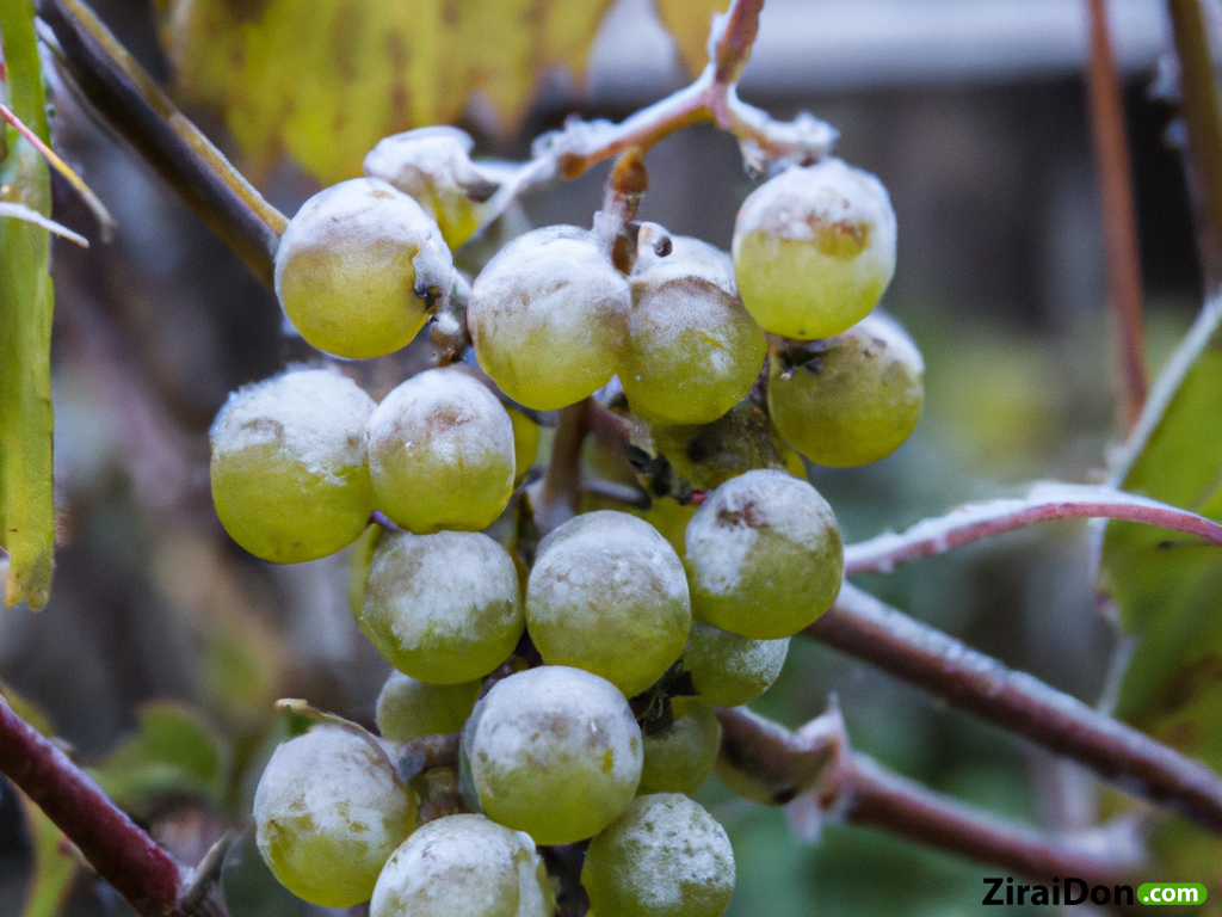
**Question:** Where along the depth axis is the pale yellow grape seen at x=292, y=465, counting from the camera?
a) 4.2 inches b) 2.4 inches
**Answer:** a

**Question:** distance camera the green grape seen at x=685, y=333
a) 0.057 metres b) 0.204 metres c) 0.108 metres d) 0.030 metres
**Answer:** c

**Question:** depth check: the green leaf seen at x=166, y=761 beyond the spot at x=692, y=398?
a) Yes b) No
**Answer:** a

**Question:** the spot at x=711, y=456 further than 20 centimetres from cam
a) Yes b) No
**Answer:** b

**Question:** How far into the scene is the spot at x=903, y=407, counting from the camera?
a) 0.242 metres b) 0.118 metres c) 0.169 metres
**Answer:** b

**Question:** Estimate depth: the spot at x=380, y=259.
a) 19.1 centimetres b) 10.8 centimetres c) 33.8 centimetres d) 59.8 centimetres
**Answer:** b

